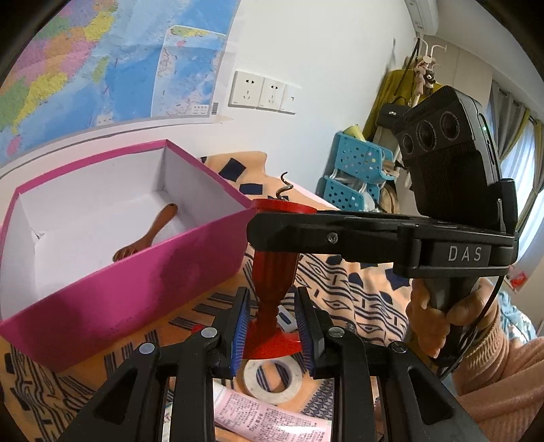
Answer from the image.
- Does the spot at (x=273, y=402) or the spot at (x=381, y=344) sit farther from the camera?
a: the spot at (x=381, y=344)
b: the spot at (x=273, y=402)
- a
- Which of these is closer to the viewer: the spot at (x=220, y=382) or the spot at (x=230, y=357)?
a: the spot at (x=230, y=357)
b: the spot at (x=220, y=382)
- a
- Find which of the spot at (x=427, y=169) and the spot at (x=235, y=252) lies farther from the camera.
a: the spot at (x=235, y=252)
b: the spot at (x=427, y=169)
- a
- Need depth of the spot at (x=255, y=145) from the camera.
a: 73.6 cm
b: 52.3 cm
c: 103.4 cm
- b
